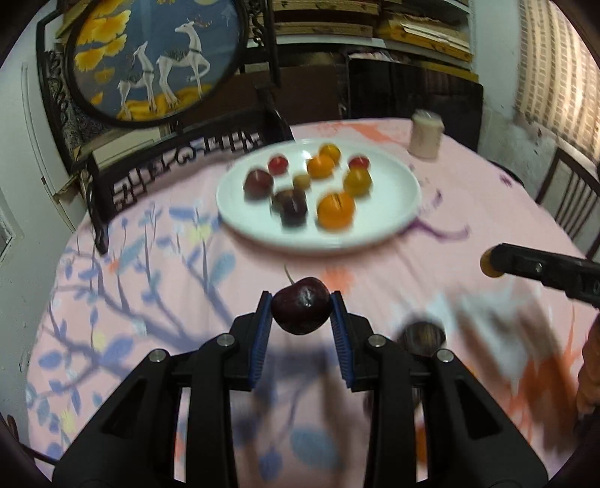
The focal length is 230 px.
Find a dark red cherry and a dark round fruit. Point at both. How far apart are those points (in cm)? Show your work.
Dark red cherry: at (300, 310), depth ≈ 10.6 cm
Dark round fruit: at (422, 334), depth ≈ 13.9 cm
Difference in the image plane ≈ 9.5 cm
Depth difference = 13.9 − 10.6 = 3.3 cm
Straight-line distance = √(difference in the image plane² + depth difference²) = √(9.5² + 3.3²) = 10.1 cm
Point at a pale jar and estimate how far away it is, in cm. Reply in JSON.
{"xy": [426, 135], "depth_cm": 35.4}
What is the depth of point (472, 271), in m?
0.197
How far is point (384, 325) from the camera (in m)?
0.169
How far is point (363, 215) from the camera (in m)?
0.262
